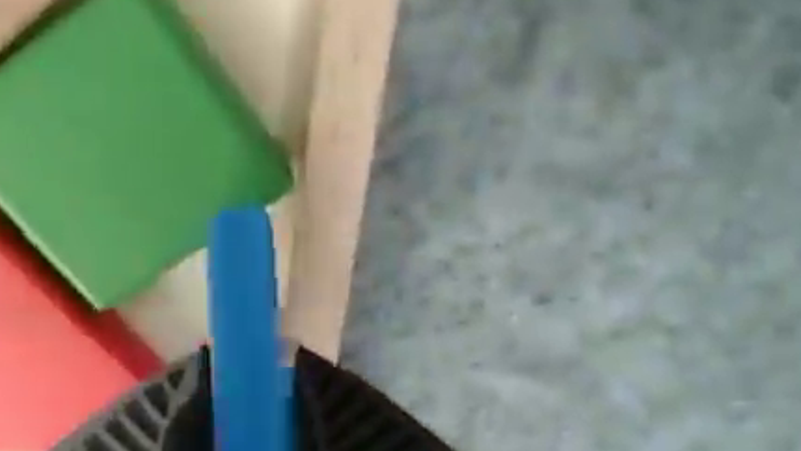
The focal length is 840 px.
Query: If this photo were printed as a transparency, would the green square appear on the right or left when viewed face-up?
Result: left
Query: If the green square were pushed a little toward the right edge of the frame, would it get farther from the centre?
Result: no
